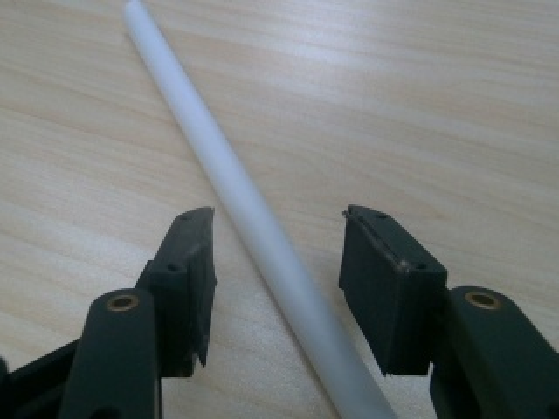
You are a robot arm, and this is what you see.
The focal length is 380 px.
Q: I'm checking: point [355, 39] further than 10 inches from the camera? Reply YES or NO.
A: NO
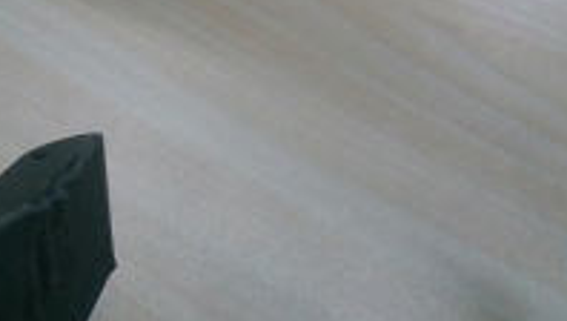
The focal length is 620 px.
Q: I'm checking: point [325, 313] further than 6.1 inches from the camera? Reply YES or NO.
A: NO
